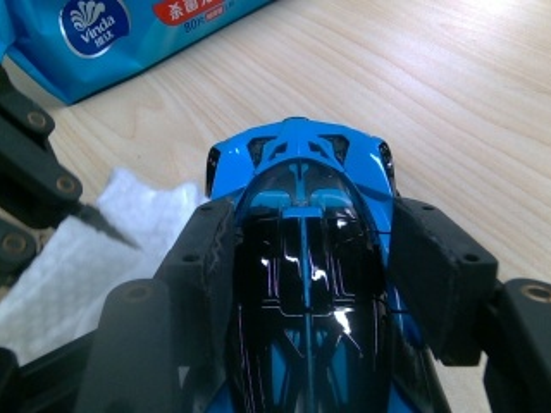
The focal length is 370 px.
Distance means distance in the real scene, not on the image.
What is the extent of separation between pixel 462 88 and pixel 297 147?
103 millimetres

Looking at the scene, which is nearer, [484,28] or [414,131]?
[414,131]

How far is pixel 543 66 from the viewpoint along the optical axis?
19.0 cm

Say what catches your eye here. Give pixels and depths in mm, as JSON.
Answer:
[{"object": "blue toy car", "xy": [305, 258], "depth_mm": 98}, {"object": "blue wipes pack", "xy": [123, 30], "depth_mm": 195}]

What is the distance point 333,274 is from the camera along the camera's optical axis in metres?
0.096

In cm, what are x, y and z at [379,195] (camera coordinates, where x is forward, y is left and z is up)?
(11.9, -3.3, 0.4)

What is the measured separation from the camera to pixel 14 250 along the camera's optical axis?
0.089 m

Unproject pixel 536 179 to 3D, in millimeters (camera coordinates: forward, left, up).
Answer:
(150, -106, 11)

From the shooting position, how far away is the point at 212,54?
21.8 cm

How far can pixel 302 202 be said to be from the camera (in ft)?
0.377

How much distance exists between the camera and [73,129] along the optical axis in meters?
0.188

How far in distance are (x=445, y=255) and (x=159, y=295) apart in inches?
2.05

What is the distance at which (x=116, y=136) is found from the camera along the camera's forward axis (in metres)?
0.183

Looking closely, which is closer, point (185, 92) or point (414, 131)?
point (414, 131)

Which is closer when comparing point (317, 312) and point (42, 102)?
point (317, 312)

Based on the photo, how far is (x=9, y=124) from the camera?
0.104m

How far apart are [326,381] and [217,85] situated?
0.162 meters

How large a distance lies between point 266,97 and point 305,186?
84mm
